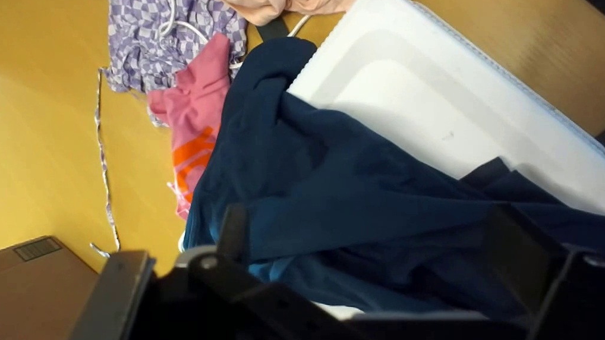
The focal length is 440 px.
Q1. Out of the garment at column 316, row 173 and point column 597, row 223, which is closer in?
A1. Point column 597, row 223.

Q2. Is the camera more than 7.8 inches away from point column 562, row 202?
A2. Yes.

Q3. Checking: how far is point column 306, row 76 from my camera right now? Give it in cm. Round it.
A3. 41 centimetres.

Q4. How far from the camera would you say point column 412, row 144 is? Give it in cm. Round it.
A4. 39 centimetres.

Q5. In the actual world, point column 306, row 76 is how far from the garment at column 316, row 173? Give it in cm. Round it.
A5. 9 centimetres.

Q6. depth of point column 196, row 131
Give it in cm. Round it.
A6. 61 centimetres.

